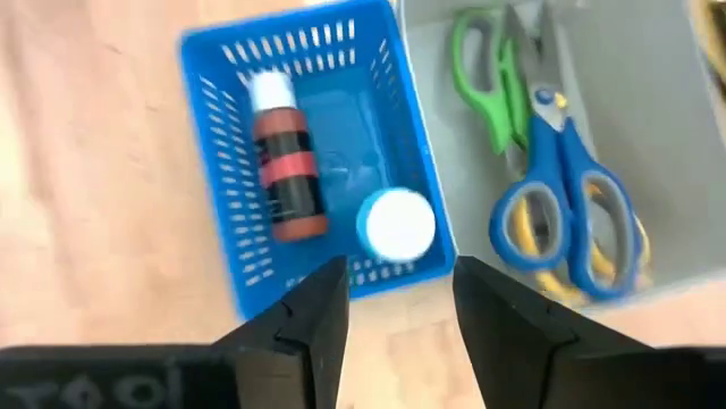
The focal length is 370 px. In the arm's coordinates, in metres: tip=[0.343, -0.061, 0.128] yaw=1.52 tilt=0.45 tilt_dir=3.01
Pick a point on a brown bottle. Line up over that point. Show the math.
Brown bottle: at (285, 160)
Where the gripper would land: (388, 262)
Offset right in the image ≈ -0.052 m
Offset up in the image ≈ 0.053 m
Image right, in the arm's axes = (cos(yaw), sin(yaw)) = (cos(1.52), sin(1.52)) = (0.051, 0.999)
Image up, in the arm's axes = (-sin(yaw), cos(yaw)) = (-0.999, 0.051)
Move = offset right × image right + offset up × image up = -0.052 × (0.051, 0.999) + 0.053 × (-0.999, 0.051) = (-0.056, -0.049) m
Goal = tip + move = (0.343, -0.061) + (-0.056, -0.049) = (0.287, -0.110) m
Distance to move = √((-0.056)² + (-0.049)²) = 0.074 m
Lined up before moving (within 0.02 m)? 0.074 ≥ 0.02, so no
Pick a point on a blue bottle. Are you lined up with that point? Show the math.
Blue bottle: at (396, 223)
Where the gripper would land: (388, 262)
Offset right in the image ≈ 0.003 m
Offset up in the image ≈ 0.015 m
Image right, in the arm's axes = (cos(yaw), sin(yaw)) = (cos(1.52), sin(1.52)) = (0.051, 0.999)
Image up, in the arm's axes = (-sin(yaw), cos(yaw)) = (-0.999, 0.051)
Move = offset right × image right + offset up × image up = 0.003 × (0.051, 0.999) + 0.015 × (-0.999, 0.051) = (-0.015, 0.004) m
Goal = tip + move = (0.343, -0.061) + (-0.015, 0.004) = (0.328, -0.057) m
Distance to move = √((-0.015)² + 0.004²) = 0.016 m
Lined up (within 0.02 m)? 0.016 < 0.02, so yes
